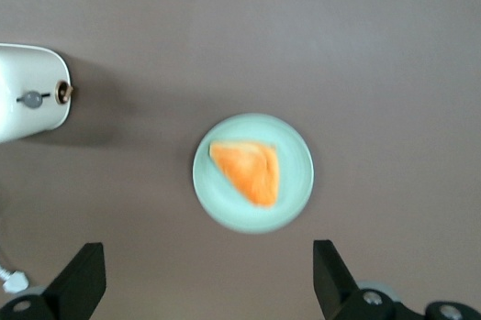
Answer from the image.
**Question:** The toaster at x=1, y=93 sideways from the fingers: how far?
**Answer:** left 28.3 cm

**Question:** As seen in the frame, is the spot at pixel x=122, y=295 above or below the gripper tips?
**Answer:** below

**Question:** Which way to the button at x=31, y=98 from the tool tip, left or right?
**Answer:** left

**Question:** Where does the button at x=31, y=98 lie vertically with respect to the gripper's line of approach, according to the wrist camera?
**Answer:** up 3.7 cm

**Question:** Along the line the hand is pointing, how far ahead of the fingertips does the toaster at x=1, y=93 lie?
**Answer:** 29.0 cm

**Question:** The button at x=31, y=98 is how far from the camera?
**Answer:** 45.5 cm

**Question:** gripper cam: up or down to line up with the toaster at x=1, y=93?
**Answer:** up

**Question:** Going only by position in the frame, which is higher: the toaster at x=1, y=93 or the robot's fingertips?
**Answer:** the toaster at x=1, y=93

